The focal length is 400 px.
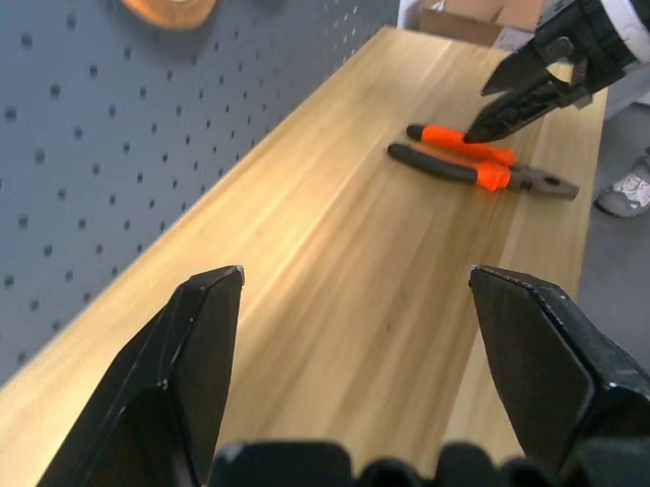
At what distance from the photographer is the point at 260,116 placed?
0.366 meters

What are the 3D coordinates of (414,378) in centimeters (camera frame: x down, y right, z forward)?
(8.0, 5.4, 23.8)

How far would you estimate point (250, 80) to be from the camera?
33.2cm

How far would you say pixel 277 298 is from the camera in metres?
0.271

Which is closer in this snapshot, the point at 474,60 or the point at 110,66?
the point at 110,66

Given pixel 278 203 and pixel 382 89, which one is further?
pixel 382 89

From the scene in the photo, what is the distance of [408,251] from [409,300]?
44 mm

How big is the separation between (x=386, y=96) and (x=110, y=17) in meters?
0.296

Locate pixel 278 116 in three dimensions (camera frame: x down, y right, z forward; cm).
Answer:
(-12.8, -4.5, 39.4)

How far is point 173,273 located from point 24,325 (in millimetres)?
90

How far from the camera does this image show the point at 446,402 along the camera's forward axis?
229mm

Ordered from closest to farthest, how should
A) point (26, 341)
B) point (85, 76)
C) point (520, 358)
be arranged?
1. point (520, 358)
2. point (85, 76)
3. point (26, 341)

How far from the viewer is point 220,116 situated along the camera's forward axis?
1.036ft

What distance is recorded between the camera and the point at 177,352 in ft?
0.217

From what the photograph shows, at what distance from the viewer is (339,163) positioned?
14.25 inches

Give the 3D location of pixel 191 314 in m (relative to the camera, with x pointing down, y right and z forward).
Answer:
(0.013, -0.025, 0.074)

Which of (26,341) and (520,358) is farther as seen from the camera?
(26,341)

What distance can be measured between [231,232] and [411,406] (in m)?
0.178

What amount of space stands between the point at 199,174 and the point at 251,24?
12.2 centimetres

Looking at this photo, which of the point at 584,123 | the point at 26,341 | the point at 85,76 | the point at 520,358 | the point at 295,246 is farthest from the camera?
the point at 584,123

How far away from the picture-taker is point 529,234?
30.8cm

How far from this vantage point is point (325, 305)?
0.879 ft
